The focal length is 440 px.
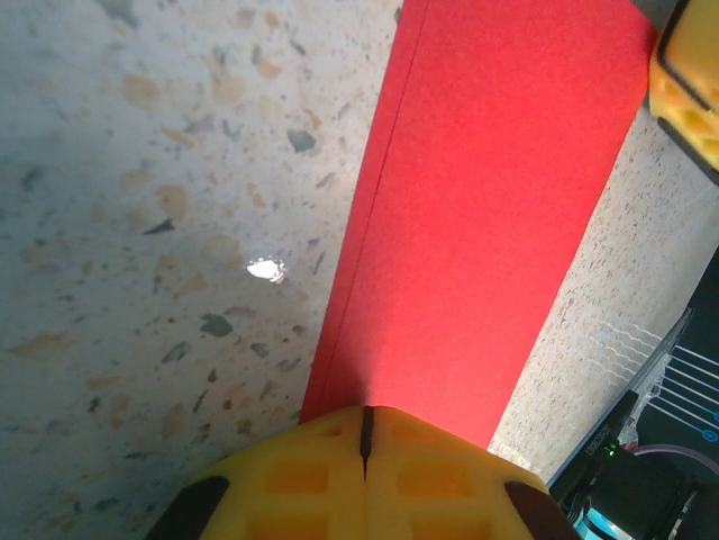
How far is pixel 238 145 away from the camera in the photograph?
5.0cm

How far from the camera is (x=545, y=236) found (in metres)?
0.121

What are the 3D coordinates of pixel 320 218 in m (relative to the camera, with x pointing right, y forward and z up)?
(-0.006, 0.063, 0.007)

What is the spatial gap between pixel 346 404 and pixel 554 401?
176mm

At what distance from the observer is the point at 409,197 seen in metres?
0.074

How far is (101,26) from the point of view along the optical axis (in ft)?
0.121

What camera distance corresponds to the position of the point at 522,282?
12.5 centimetres

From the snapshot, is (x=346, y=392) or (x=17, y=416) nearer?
(x=17, y=416)

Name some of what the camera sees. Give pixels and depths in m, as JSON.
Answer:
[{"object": "paper", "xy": [483, 214], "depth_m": 0.093}]

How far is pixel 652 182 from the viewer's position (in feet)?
0.594

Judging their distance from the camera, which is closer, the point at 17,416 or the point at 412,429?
the point at 17,416

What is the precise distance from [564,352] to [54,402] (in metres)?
0.195

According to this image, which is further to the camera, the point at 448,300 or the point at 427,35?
the point at 448,300

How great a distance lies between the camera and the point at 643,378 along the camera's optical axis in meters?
0.504

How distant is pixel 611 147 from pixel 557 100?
47mm

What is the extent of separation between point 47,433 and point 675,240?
0.334 metres

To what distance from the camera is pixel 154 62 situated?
4.1 centimetres

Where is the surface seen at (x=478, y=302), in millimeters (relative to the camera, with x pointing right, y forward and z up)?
(30, 109, -8)
